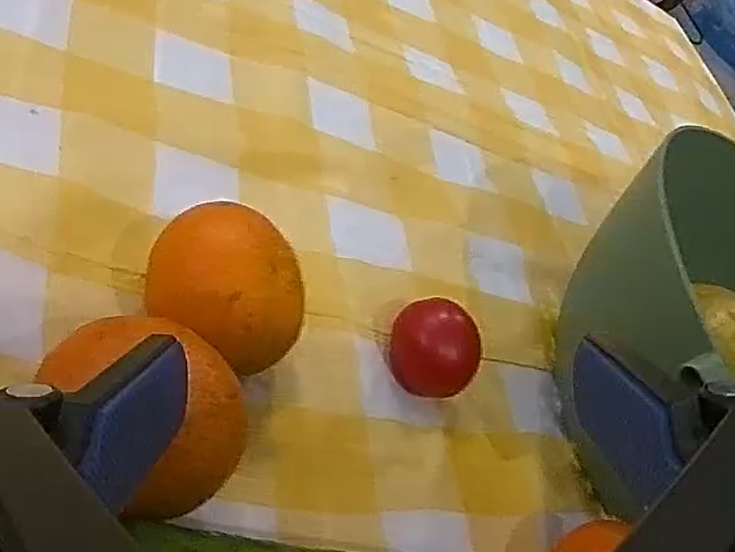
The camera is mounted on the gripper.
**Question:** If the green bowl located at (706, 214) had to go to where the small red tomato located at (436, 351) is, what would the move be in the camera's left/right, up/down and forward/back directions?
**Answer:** left: 129 millimeters, down: 32 millimeters, back: 107 millimeters

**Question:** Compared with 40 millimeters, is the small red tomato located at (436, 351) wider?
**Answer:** no

